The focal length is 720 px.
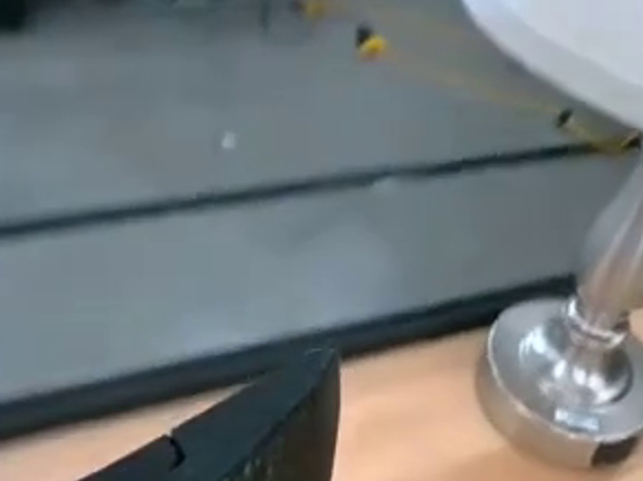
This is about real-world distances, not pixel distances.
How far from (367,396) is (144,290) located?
1089mm

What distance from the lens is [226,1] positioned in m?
2.50

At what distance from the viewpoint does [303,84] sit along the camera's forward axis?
2166 mm

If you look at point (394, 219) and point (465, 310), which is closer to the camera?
point (465, 310)

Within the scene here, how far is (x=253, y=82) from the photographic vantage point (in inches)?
84.49

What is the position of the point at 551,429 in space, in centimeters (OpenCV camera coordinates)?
(14.2, 11.7, 42.4)

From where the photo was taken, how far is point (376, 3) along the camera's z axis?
99.56 inches

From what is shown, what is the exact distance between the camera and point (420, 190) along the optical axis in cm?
181.6

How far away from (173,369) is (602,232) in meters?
0.27

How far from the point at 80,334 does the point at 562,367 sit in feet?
3.67

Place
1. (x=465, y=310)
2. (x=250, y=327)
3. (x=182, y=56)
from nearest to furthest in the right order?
(x=465, y=310) → (x=250, y=327) → (x=182, y=56)

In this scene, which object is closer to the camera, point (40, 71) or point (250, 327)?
point (250, 327)

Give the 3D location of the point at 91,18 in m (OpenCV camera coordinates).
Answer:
(-0.689, -0.679, 2.333)

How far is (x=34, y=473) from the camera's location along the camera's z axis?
392 mm

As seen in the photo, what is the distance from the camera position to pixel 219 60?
2223 mm

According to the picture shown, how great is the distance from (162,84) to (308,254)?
2.580ft

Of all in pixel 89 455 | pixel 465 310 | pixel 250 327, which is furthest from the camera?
pixel 250 327

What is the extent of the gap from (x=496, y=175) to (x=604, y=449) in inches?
60.78

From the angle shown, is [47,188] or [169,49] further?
[169,49]

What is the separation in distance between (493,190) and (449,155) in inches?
7.23

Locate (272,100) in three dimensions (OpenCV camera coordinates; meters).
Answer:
(-0.129, -0.397, 2.086)

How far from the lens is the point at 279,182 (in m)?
1.79

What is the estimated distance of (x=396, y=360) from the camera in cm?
48.3
